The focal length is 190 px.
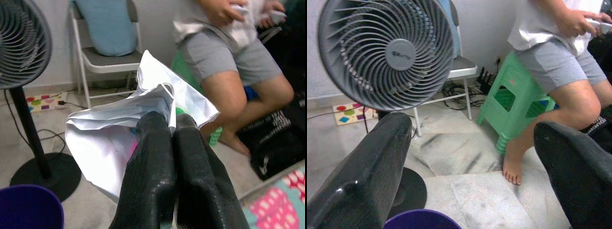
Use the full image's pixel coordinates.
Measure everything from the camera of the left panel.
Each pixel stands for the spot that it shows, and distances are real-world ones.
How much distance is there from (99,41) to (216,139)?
33.78 inches

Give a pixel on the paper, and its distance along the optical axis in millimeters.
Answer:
(100, 148), 122 millimeters

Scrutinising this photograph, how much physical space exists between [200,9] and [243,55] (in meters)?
0.259

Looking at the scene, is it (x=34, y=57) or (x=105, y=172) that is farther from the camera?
(x=34, y=57)

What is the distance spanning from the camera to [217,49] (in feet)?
2.376

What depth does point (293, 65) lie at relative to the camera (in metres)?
0.920

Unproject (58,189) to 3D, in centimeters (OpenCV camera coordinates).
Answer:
(-40.8, 32.6, 84.4)

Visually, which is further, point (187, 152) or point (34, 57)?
point (34, 57)

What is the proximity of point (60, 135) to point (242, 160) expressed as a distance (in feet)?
3.374

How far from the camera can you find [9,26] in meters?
0.443

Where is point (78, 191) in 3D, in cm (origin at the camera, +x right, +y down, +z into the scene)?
(-33.0, 34.5, 86.5)

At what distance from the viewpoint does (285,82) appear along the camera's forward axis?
2.639 ft

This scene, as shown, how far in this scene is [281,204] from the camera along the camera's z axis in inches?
16.27

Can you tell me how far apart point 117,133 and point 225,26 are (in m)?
0.762

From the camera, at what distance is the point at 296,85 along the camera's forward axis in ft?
3.050

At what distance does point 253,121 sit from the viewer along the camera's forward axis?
2.983ft

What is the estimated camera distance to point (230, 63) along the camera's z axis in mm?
705

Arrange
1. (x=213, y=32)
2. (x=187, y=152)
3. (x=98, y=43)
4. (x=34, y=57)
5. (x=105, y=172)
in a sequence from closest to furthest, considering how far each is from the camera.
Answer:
(x=187, y=152), (x=105, y=172), (x=34, y=57), (x=213, y=32), (x=98, y=43)
